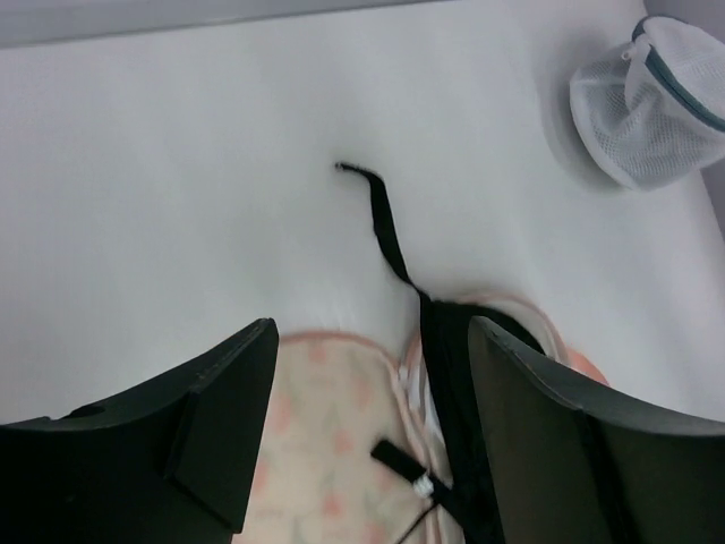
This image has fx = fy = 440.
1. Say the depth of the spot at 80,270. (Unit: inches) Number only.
11.2
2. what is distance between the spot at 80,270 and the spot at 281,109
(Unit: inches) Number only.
7.4
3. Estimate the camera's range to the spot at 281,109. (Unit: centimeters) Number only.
35.6
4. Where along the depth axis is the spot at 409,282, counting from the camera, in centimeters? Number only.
38.5
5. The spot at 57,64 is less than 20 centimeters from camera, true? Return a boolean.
false
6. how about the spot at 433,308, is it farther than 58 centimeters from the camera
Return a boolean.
false
